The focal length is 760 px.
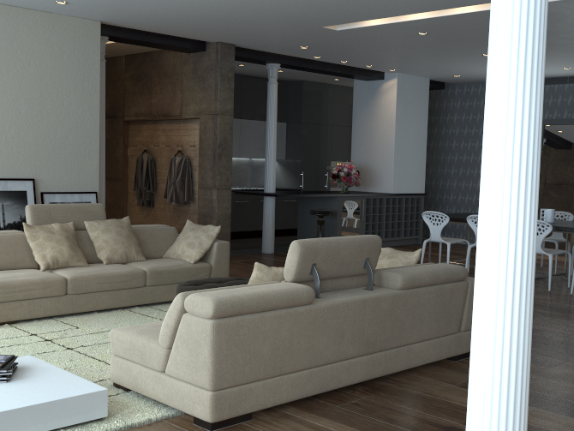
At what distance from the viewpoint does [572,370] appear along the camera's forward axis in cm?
532

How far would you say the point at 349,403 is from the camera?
14.6 ft

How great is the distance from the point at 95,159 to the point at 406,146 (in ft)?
19.9

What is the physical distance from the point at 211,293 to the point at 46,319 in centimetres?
297

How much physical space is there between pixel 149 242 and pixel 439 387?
3.87 meters

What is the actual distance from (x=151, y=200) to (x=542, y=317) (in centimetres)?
643

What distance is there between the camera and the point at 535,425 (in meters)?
4.15

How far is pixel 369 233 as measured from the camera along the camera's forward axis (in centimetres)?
1286

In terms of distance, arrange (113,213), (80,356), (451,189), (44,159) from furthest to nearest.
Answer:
(451,189)
(113,213)
(44,159)
(80,356)

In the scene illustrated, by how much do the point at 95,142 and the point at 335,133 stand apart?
7.04 meters

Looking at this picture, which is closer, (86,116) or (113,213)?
(86,116)

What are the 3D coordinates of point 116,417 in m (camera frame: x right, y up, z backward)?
(-0.91, -1.08, -4.07)

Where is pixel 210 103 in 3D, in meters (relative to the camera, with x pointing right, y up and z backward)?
(-1.05, 1.53, -10.45)

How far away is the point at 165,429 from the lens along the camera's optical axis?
395cm

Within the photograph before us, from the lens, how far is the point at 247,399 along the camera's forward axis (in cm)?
407

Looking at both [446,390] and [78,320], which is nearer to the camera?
[446,390]

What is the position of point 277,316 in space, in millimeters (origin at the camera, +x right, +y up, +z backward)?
(-54, -558, -4186)

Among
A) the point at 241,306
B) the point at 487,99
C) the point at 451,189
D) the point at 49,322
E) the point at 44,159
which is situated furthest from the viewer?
the point at 451,189

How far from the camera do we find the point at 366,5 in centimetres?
761

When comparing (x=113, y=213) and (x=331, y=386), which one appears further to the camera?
(x=113, y=213)

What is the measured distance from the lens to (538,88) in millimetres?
2176

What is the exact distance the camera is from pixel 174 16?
8.60m

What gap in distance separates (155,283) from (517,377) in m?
5.30
